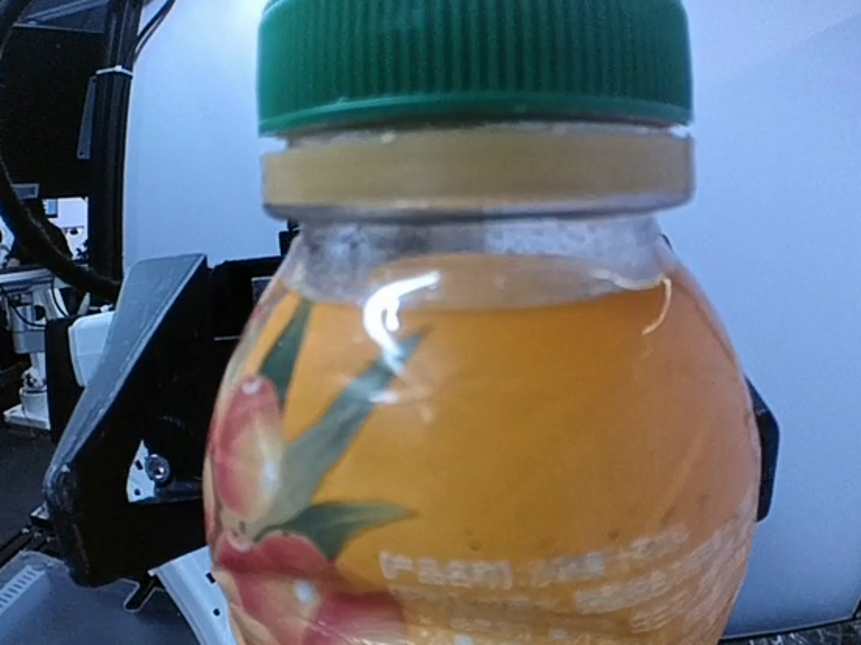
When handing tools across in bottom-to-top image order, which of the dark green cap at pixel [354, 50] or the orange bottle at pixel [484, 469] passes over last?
the dark green cap

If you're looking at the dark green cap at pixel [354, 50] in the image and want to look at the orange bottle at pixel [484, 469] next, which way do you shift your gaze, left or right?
right

